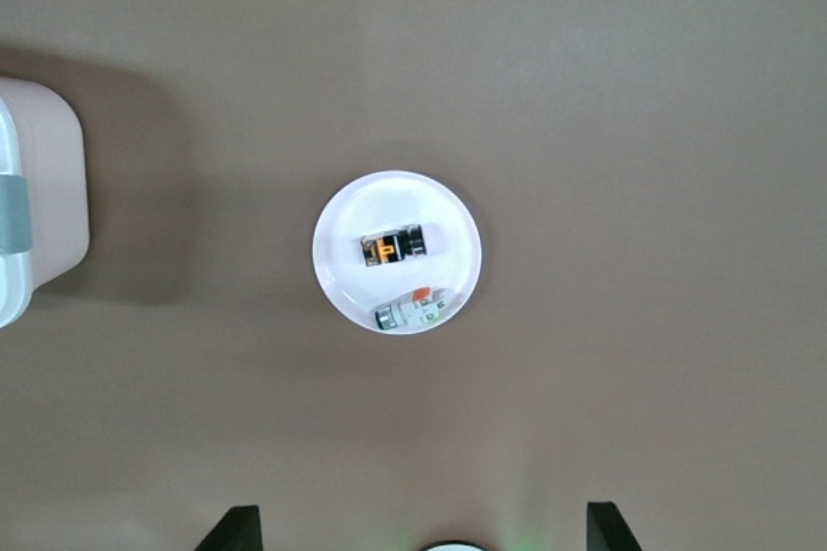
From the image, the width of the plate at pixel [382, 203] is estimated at 18.3 centimeters.
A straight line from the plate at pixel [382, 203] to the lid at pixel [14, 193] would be 31.7 centimeters long.
